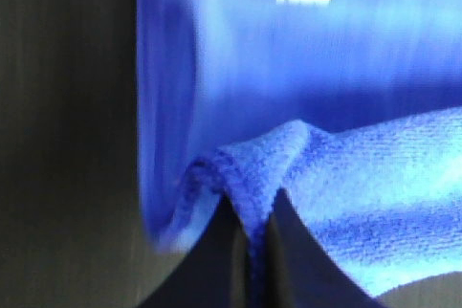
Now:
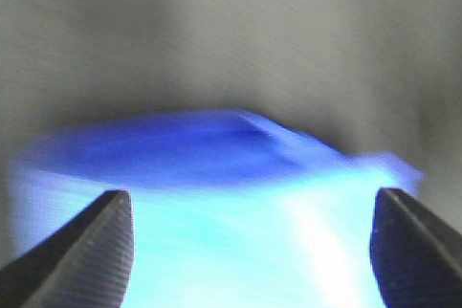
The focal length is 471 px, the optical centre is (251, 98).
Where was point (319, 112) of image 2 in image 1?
out of view
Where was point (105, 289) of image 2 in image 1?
on the gripper
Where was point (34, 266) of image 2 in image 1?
on the gripper
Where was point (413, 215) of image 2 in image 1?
on the gripper
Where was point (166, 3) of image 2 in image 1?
out of view
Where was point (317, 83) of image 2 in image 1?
out of view
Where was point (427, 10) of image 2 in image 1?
out of view
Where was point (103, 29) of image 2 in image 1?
out of view
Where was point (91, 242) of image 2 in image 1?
on the gripper
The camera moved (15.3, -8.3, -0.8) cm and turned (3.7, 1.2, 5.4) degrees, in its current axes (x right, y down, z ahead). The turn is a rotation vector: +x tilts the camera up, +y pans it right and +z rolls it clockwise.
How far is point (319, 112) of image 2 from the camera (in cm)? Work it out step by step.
In image 1: out of view, so can't triangulate
Depth ≈ 29.0 cm
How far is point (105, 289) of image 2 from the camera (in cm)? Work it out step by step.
In image 1: it moves with the camera, so can't triangulate
Depth ≈ 10.0 cm
